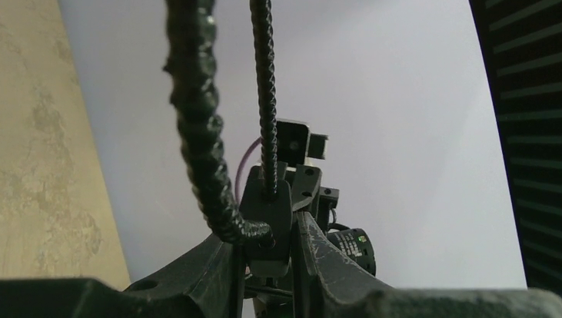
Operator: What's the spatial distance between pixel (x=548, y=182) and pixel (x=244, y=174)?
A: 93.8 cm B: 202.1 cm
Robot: B
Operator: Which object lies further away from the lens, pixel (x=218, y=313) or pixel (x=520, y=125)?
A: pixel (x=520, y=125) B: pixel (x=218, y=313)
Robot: A
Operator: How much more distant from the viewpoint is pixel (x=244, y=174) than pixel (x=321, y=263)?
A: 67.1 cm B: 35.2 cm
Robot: A
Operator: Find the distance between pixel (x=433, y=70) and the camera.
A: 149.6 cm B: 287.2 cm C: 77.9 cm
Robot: C
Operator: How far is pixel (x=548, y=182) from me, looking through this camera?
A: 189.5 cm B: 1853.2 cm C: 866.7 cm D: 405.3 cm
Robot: A
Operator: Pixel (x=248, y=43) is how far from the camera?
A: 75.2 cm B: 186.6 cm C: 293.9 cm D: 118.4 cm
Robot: A
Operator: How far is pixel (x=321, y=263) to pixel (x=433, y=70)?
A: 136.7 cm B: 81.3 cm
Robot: B
